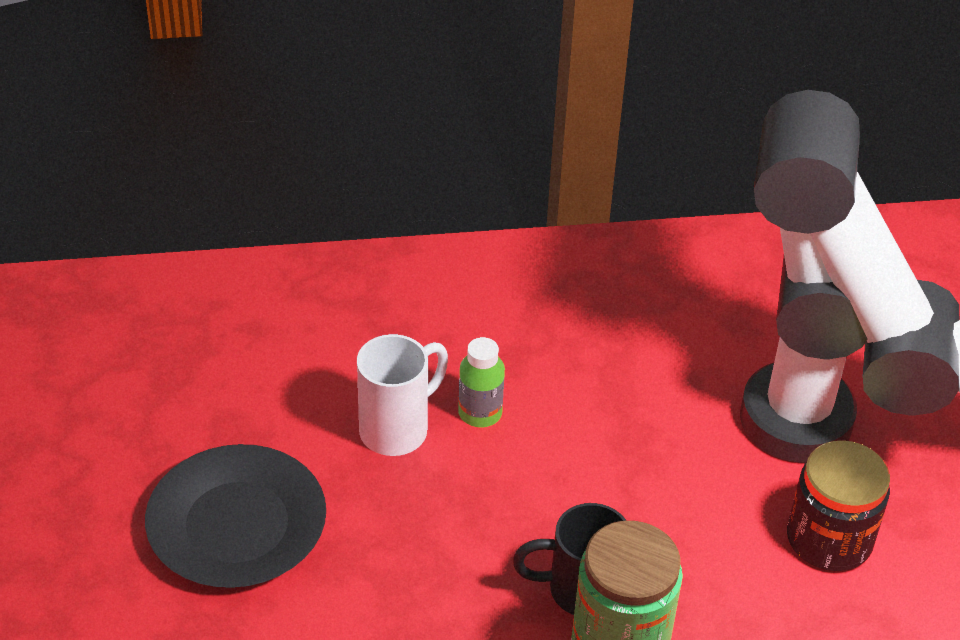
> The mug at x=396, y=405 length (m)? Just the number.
0.12
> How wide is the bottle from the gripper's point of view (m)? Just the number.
0.04
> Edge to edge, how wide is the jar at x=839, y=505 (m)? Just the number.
0.08
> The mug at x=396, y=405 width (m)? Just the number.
0.07
